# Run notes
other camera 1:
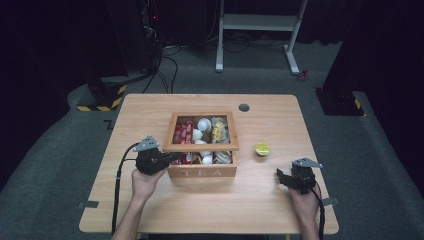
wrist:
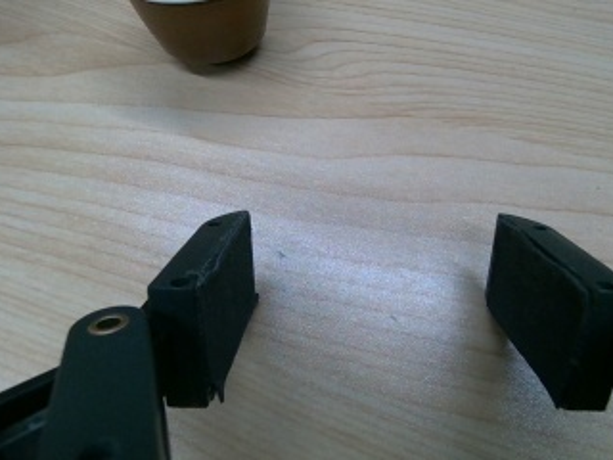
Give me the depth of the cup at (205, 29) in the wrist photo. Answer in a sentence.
Relative to the camera, the cup at (205, 29) in the wrist photo sits at a depth of 12.6cm.
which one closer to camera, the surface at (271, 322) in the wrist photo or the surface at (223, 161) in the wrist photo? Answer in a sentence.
Of the two, the surface at (271, 322) in the wrist photo and the surface at (223, 161) in the wrist photo, the one nearest the camera is the surface at (271, 322) in the wrist photo.
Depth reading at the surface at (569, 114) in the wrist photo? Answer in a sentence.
Along the camera's viewing axis, the surface at (569, 114) in the wrist photo is 13.1cm out.
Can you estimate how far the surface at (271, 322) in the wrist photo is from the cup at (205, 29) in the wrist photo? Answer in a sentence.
The cup at (205, 29) in the wrist photo and the surface at (271, 322) in the wrist photo are 8.8cm apart.
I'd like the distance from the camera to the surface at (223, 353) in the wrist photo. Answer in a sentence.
The surface at (223, 353) in the wrist photo sits 7.1cm from the camera.
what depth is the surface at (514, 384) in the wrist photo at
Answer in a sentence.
The camera sees the surface at (514, 384) in the wrist photo at a depth of 9.3cm.
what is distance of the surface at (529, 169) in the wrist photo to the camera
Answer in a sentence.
The range from the camera to the surface at (529, 169) in the wrist photo is 12.2cm.
